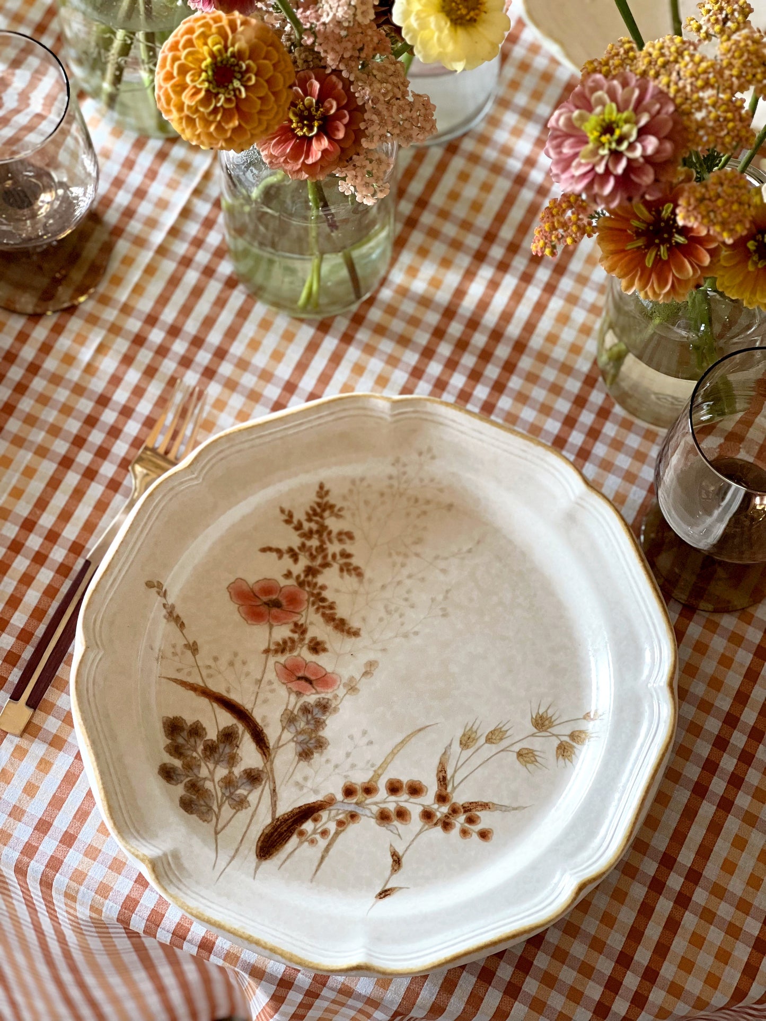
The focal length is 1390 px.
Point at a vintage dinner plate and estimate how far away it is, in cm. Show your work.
Pixel: (375, 685)
Opposite edges: (77, 677), (673, 693)
Apparent size = √((673 - 77)² + (693 - 677)²) = 596 px
Real size ≈ 31.4 cm
Depth = focal length · real size / apparent size = 1390 · 31.4 / 596 = 73.2 cm
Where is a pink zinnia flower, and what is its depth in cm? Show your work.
Pixel: (616, 140)
Opposite edges: (551, 165), (679, 116)
Apparent size = √((679 - 551)² + (165 - 116)²) = 137 px
Real size ≈ 5.5 cm
Depth = focal length · real size / apparent size = 1390 · 5.5 / 137 = 55.8 cm
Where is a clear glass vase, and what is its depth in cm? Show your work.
Pixel: (304, 236)
Opposite edges: (222, 193), (383, 277)
Apparent size = √((383 - 222)² + (277 - 193)²) = 182 px
Real size ≈ 9.9 cm
Depth = focal length · real size / apparent size = 1390 · 9.9 / 182 = 75.6 cm
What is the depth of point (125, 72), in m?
0.806
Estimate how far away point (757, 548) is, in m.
0.703
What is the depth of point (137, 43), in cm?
76.3
